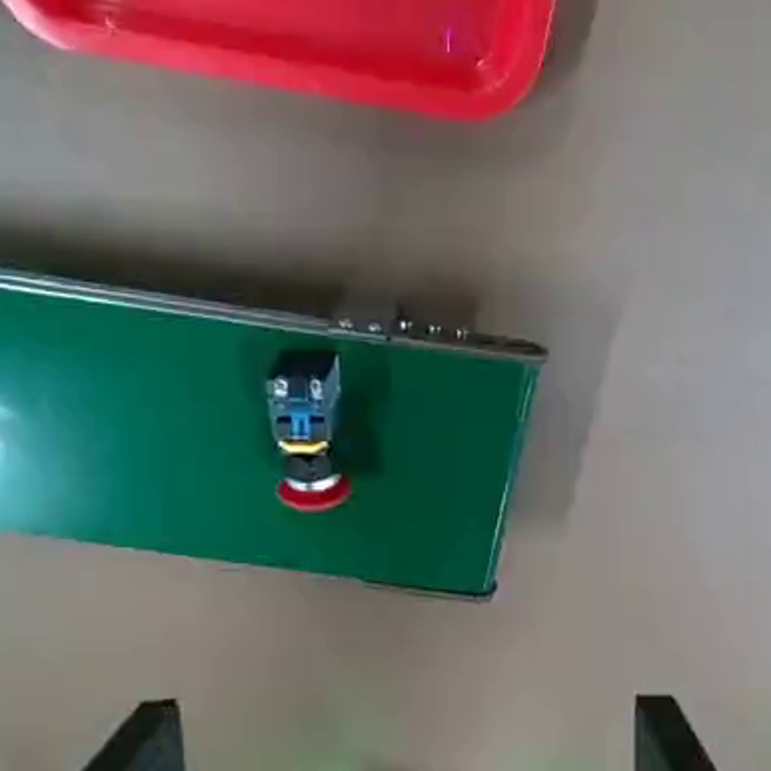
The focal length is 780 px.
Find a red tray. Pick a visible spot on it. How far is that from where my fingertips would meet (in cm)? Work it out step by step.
Where the fingertips would meet: at (415, 702), depth ≈ 15.6 cm
Red tray: at (412, 28), depth ≈ 39.0 cm
Forward = object depth - fingertip depth = 39.0 - 15.6 = 23.4 cm
Right of the fingertips ≈ -1.5 cm
Down from the fingertips ≈ -25.9 cm
Distance = √(forward² + right² + down²) = √(23.4² + (-1.5)² + (-25.9)²) = 34.9 cm
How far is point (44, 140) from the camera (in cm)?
41.9
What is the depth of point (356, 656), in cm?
57.8
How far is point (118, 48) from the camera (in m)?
0.371
